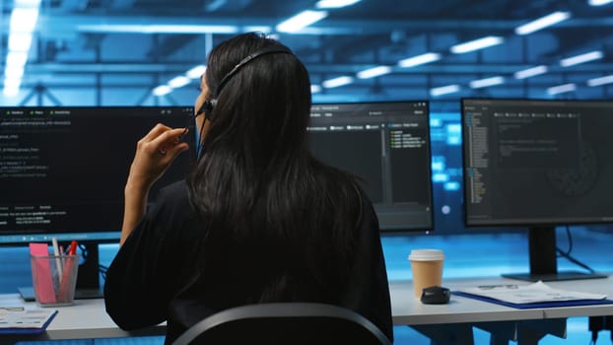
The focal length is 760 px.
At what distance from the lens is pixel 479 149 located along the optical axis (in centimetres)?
232

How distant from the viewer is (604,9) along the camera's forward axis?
342cm

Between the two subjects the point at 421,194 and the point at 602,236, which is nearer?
the point at 421,194

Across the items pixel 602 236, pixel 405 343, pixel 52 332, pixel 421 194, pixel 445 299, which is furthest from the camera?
pixel 602 236

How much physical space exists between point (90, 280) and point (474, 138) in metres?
1.21

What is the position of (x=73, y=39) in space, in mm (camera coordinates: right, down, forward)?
(-877, -499, 2861)

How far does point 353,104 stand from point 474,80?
114 cm

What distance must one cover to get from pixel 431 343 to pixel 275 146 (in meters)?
1.21

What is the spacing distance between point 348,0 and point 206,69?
194 centimetres

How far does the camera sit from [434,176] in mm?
2977

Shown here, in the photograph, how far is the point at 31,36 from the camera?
9.23 ft

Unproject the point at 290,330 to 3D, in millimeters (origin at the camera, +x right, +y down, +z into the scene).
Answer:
(-18, 174, 836)

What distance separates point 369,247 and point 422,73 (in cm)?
201

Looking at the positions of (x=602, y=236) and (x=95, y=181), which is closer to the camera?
(x=95, y=181)

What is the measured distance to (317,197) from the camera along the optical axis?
4.00ft

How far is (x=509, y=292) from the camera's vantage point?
79.0 inches

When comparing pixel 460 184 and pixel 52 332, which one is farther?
pixel 460 184

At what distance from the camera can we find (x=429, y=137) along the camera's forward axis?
2.29 metres

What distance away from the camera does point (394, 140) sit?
7.47 ft

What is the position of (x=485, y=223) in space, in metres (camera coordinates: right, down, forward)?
(0.54, 0.15, 2.31)

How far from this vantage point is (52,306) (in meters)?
1.89

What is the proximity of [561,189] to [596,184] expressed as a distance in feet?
0.45

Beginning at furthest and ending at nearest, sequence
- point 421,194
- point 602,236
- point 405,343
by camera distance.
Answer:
point 602,236, point 405,343, point 421,194
